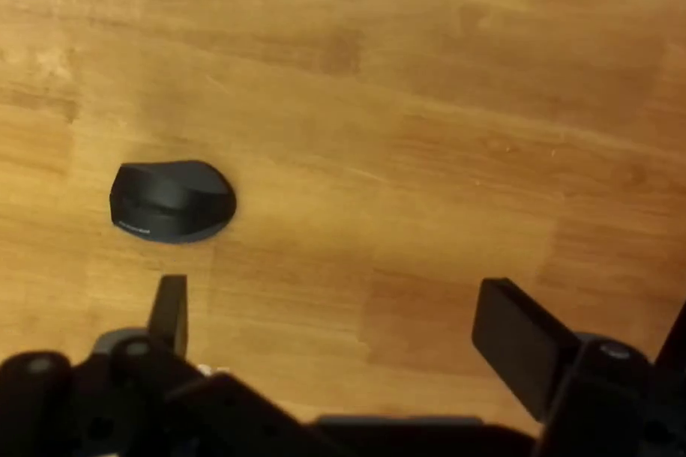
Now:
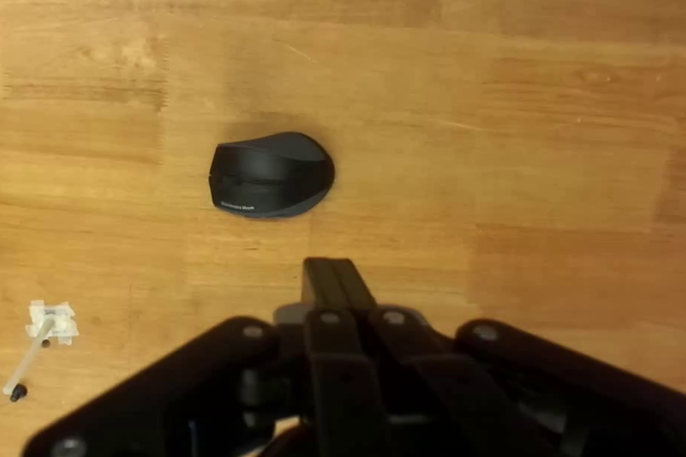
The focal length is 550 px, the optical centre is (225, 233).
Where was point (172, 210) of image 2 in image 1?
[76, 223]
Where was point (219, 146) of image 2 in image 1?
[122, 166]
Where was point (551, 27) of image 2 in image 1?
[460, 93]
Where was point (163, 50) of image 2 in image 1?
[79, 63]
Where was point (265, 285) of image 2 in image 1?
hidden
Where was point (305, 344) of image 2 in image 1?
on the gripper
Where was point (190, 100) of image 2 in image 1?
[104, 116]
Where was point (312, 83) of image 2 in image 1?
[227, 115]
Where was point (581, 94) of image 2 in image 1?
[481, 159]
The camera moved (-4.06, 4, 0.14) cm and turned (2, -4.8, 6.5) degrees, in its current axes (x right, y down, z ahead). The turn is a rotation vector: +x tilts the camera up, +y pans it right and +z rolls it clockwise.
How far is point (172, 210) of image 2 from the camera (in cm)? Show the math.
In image 1: (76, 223)
Lens distortion: small
Corrected for the turn = (76, 223) rotated by (-2, 4.8, -6.5) degrees = (125, 256)
Parallax in x = 125 - 172 = -47 px
Pixels from centre = 125 - 225 = -100 px
Depth = (focal length * move right - pixels from centre * move ahead) / parallax = (550 * (-4.06) - (-100) * 0.14) / (-47) = (-2233 - (-14)) / (-47) = -2219 / (-47) = 47.2 cm
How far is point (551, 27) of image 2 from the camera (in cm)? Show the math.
In image 1: (460, 93)
Lens distortion: small
Corrected for the turn = (460, 93) rotated by (-2, 4.8, -6.5) degrees = (497, 79)
Parallax in x = 497 - 551 = -54 px
Pixels from centre = 497 - 225 = 272 px
Depth = (focal length * move right - pixels from centre * move ahead) / parallax = (550 * (-4.06) - 272 * 0.14) / (-54) = (-2233 - 38.08) / (-54) = -2271.08 / (-54) = 42.1 cm
